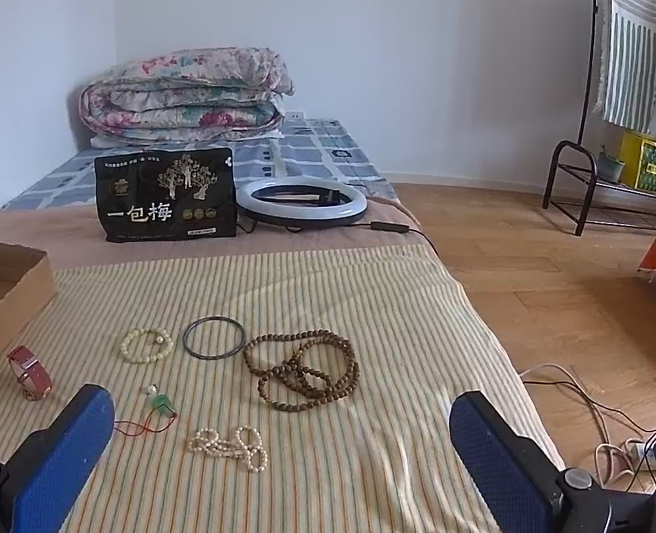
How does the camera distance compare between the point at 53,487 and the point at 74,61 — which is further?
the point at 74,61

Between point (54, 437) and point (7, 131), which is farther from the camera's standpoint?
point (7, 131)

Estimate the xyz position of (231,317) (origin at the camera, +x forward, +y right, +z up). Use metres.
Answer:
(0.470, -0.114, -0.061)

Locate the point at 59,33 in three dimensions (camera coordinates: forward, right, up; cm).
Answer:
(97.3, -87.3, 79.8)

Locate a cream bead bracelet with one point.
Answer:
[145, 344]

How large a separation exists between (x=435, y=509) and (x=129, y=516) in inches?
9.57

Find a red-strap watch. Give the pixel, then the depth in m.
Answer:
(29, 373), 0.300 m

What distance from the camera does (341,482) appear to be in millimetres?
300

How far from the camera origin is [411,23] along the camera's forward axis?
5.319 ft

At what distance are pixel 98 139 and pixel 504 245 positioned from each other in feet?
5.174

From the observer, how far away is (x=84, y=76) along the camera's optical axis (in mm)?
1216

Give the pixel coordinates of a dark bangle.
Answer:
(213, 338)

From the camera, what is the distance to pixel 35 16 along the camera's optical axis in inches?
32.06

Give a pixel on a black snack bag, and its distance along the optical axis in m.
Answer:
[167,195], 0.617 m

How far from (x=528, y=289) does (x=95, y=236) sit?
1240 millimetres

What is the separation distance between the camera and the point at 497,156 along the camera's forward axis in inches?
79.06

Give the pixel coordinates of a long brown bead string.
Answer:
(302, 369)

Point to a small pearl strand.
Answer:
(229, 447)

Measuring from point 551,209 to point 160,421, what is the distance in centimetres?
212.0

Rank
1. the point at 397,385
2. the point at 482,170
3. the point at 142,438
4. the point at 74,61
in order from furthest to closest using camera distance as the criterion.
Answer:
the point at 482,170
the point at 74,61
the point at 397,385
the point at 142,438

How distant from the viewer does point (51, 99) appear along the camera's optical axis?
1.009 meters

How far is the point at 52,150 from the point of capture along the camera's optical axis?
105.6 cm

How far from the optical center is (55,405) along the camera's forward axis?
321 mm
